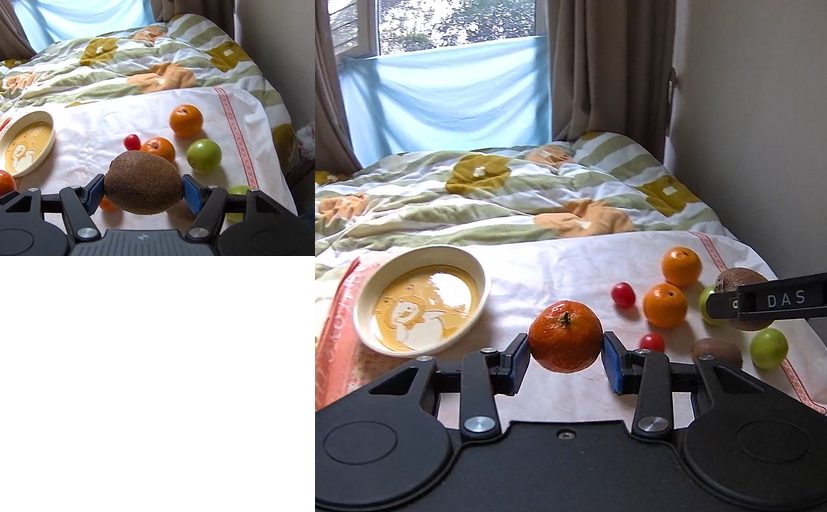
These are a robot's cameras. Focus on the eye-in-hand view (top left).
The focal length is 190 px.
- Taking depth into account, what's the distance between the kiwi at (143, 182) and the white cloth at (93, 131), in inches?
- 12 in
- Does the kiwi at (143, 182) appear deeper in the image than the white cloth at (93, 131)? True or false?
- false
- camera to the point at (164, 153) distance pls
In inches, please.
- 11 in
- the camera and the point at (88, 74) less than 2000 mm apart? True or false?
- true
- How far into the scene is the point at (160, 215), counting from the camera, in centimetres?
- 26 cm
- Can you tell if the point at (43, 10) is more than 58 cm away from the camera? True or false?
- true
